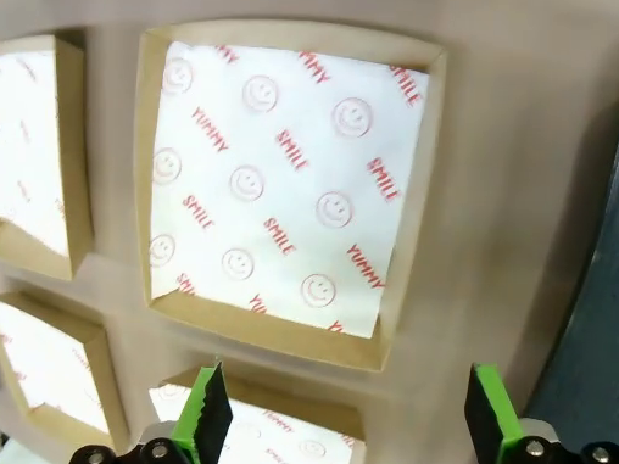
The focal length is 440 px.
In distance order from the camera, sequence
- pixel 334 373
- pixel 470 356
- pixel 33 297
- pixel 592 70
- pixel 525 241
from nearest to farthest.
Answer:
pixel 592 70 < pixel 525 241 < pixel 470 356 < pixel 334 373 < pixel 33 297

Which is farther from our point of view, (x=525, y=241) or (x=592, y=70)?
(x=525, y=241)

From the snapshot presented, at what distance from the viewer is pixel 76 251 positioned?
24.4cm

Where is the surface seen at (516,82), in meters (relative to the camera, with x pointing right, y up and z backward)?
(0.083, 0.062, -0.159)

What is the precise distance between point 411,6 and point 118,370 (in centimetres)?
30.4

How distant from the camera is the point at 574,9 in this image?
0.458 ft

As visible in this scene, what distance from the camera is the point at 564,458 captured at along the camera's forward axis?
8.8 cm

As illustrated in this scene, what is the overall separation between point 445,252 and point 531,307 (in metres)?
0.051

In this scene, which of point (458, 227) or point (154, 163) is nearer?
point (458, 227)

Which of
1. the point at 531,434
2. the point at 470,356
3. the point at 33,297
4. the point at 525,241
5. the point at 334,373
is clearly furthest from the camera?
the point at 33,297

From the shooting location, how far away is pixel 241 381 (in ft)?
0.859

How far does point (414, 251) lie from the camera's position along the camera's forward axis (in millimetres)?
198

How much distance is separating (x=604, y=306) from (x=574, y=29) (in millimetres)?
128

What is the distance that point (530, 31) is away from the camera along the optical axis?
15.0 centimetres

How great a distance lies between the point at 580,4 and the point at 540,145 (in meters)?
0.064

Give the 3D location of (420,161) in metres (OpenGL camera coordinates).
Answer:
(0.047, 0.030, -0.181)

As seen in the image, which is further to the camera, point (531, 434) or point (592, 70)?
point (592, 70)

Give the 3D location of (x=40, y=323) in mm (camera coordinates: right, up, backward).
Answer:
(-203, -65, -286)

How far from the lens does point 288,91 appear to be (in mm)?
192

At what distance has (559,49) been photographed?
14.8 centimetres

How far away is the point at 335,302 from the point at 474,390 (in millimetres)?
102

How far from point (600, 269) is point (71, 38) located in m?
0.309

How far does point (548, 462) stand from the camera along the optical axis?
85 mm
